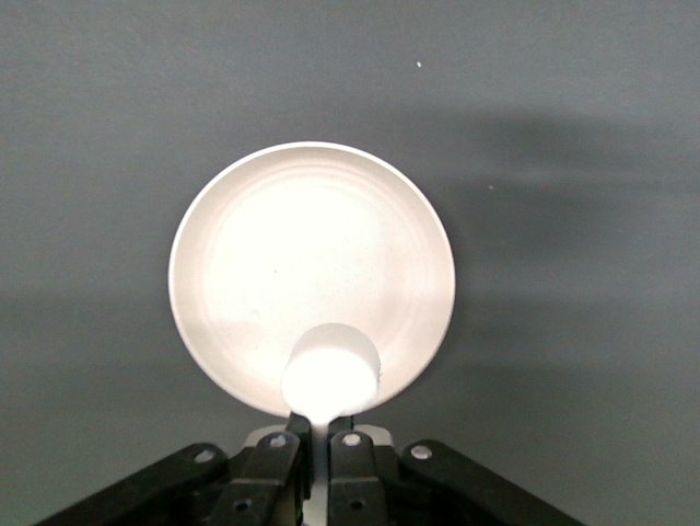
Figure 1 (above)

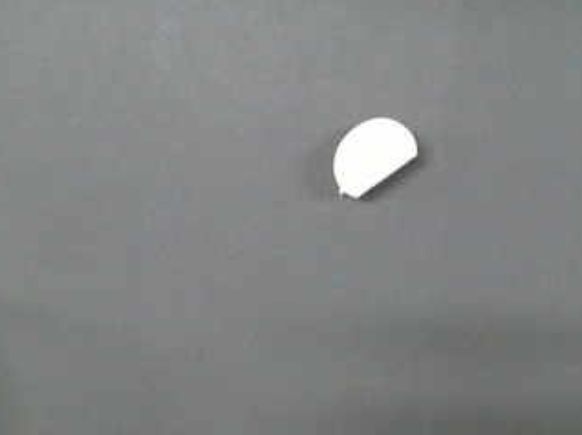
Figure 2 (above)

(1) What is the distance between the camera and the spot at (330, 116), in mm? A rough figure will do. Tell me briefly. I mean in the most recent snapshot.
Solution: 546 millimetres, roughly.
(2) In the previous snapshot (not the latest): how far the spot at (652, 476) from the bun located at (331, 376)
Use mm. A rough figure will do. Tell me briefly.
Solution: That's roughly 378 millimetres.
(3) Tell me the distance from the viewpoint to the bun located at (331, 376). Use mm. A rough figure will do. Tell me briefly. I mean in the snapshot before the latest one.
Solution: That's 133 millimetres.
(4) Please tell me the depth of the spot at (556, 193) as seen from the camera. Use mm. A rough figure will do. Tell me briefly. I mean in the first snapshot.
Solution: About 311 millimetres.
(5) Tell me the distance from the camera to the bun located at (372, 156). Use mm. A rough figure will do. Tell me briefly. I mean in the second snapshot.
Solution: Maybe 516 millimetres.
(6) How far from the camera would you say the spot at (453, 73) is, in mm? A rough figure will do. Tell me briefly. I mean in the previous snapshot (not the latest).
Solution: Around 293 millimetres.
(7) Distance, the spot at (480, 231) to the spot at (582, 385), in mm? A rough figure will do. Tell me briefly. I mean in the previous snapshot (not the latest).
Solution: Best guess: 156 millimetres.
